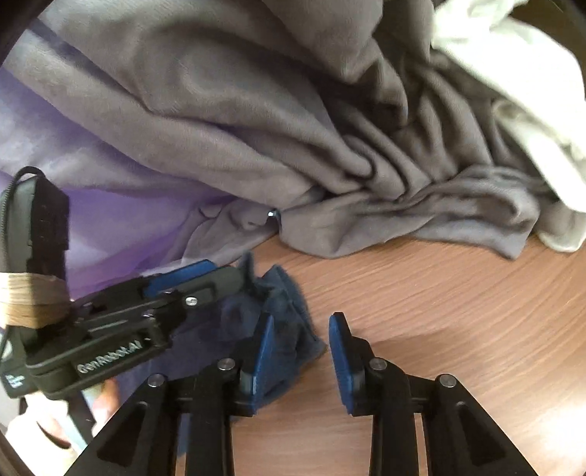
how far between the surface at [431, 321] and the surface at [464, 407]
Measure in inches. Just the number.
3.9
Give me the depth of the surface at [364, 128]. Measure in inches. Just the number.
5.8
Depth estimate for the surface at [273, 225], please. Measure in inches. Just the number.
10.4
